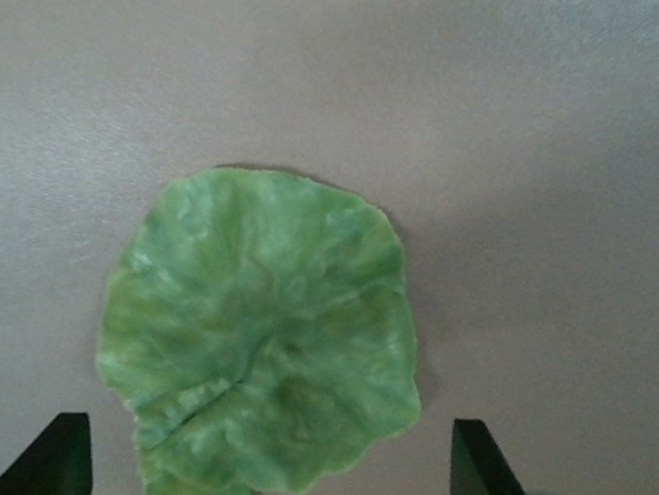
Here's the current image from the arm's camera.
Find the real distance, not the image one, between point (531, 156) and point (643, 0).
Roughly 2.3 inches.

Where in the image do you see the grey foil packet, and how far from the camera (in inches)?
Can't see any grey foil packet.

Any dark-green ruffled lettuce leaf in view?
Yes.

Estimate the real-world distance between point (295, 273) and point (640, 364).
Roughly 4.9 inches.

